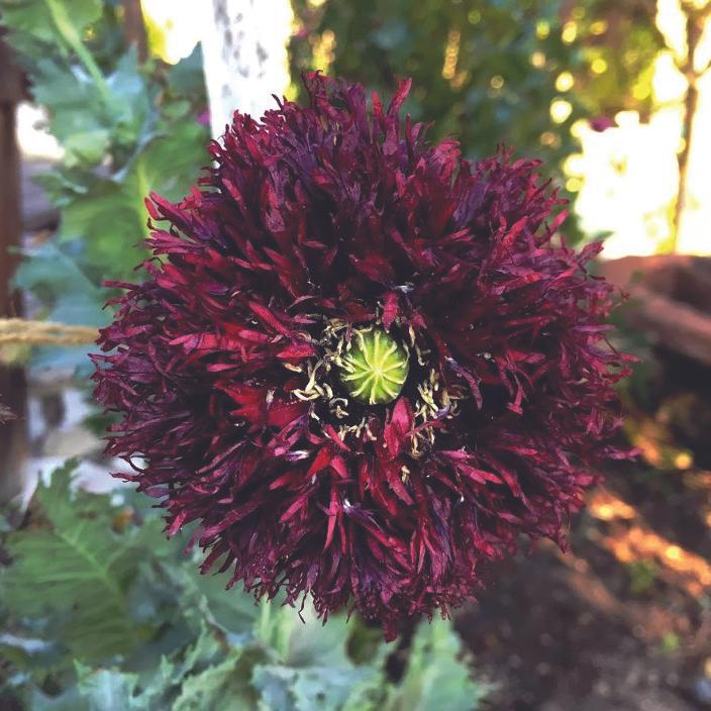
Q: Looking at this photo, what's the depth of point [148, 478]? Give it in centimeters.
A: 21.3 centimetres
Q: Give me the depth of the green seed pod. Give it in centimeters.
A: 21.1 centimetres
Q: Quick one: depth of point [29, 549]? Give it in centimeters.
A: 30.4 centimetres
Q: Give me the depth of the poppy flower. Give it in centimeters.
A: 21.2 centimetres
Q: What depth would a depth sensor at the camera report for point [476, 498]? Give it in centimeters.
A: 21.4 centimetres
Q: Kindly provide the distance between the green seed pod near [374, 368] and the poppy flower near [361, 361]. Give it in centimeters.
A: 0.3 centimetres
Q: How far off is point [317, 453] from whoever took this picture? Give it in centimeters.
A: 20.4 centimetres
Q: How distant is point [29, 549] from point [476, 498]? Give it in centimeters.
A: 14.7 centimetres
